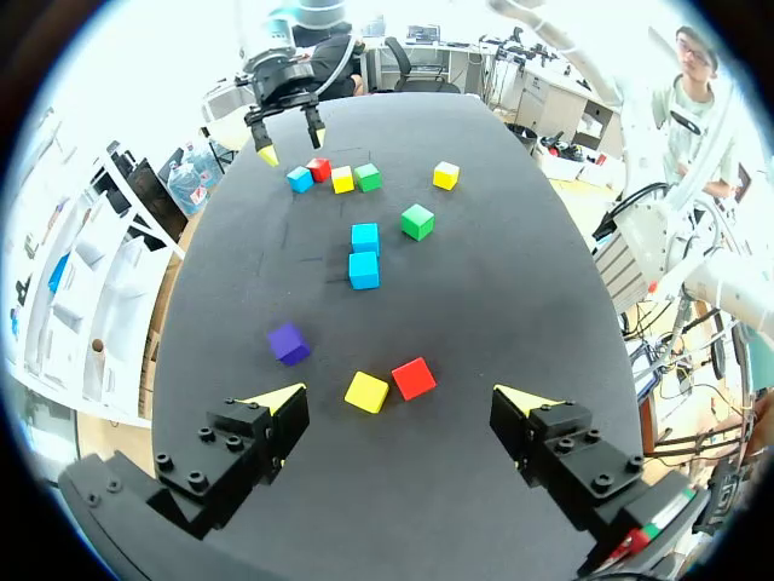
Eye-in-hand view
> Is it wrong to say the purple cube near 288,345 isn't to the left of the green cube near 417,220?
Yes.
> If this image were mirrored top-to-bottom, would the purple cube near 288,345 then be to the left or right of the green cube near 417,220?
Left.
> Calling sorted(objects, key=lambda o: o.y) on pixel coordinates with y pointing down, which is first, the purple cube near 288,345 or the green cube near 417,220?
The green cube.
